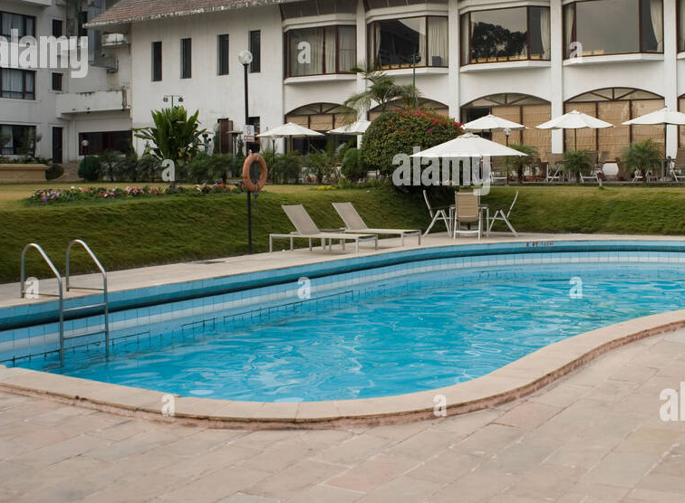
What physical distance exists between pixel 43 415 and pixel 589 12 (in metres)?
23.4

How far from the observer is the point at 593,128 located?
77.2 ft

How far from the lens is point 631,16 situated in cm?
2402

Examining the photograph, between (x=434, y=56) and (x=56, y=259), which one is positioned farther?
(x=434, y=56)

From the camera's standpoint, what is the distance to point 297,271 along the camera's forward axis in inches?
460

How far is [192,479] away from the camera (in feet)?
12.5

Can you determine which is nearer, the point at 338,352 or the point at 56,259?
the point at 338,352

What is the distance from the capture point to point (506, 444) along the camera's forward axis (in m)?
4.14

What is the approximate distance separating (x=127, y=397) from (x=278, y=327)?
190 inches

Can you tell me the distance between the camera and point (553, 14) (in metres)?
25.3

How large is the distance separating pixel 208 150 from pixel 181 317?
22912 millimetres

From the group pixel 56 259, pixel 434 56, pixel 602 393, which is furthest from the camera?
pixel 434 56

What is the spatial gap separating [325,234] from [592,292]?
4.67 m

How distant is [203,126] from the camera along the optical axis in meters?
32.5

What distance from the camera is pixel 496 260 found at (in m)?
14.5

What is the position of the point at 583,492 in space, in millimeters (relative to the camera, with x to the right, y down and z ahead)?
(1017, 1017, 3444)

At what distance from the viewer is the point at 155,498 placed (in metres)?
3.59

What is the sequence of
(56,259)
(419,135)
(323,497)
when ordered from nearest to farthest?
(323,497)
(56,259)
(419,135)

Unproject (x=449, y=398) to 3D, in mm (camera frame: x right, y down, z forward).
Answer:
(627, 853, 4812)

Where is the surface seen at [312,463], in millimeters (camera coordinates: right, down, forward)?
(-133, 987, 3957)

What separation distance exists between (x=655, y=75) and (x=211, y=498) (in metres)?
23.3

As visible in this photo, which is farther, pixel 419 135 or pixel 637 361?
pixel 419 135

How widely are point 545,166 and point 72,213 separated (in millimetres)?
15058
